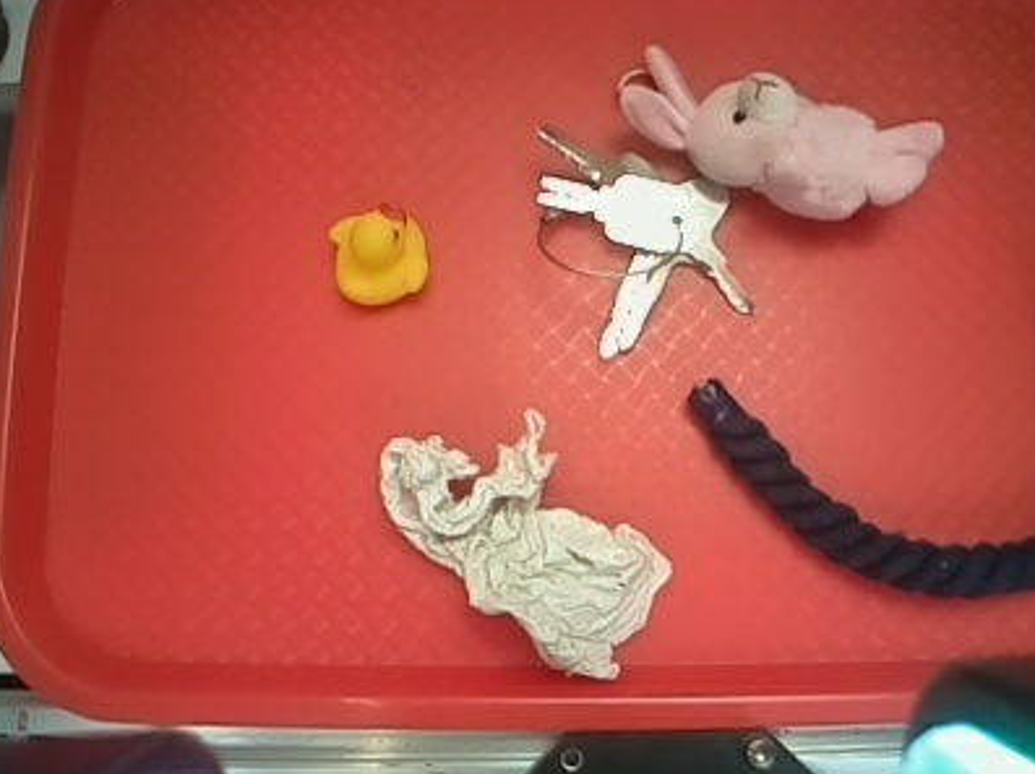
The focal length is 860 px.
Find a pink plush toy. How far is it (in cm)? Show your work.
Location: (799, 142)
Edge pixels: (618, 95), (918, 185)
Span in pixels = √((918 - 618)² + (185 - 95)²) = 313 px
Actual span ≈ 10.3 cm
Distance from the camera = focal length × actual span / span in pixels = 860 × 10.3 / 313 = 28.3 cm
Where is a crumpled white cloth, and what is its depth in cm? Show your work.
Location: (527, 548)
Edge pixels: (436, 438), (628, 637)
Span in pixels = √((628 - 436)² + (637 - 438)²) = 277 px
Actual span ≈ 8.8 cm
Distance from the camera = focal length × actual span / span in pixels = 860 × 8.8 / 277 = 27.3 cm
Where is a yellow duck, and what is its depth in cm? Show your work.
Location: (379, 256)
Edge pixels: (335, 266), (427, 249)
Span in pixels = √((427 - 335)² + (266 - 249)²) = 94 px
Actual span ≈ 3.2 cm
Distance from the camera = focal length × actual span / span in pixels = 860 × 3.2 / 94 = 29.3 cm
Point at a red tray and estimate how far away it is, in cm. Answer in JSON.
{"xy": [136, 587], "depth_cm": 28.2}
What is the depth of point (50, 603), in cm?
27.9
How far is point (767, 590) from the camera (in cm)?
28.7
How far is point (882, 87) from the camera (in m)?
0.310
